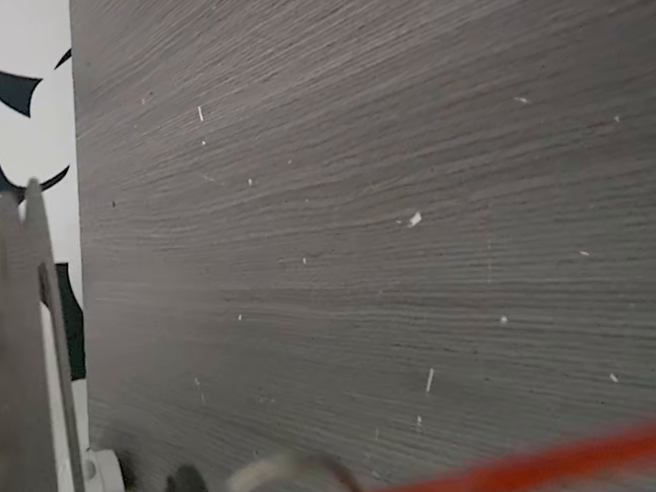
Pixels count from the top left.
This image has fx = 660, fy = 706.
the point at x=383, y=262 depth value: 0.307 m
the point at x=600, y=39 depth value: 0.231 m
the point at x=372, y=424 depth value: 0.318 m
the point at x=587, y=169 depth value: 0.239 m
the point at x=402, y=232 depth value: 0.297 m
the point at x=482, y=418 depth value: 0.277 m
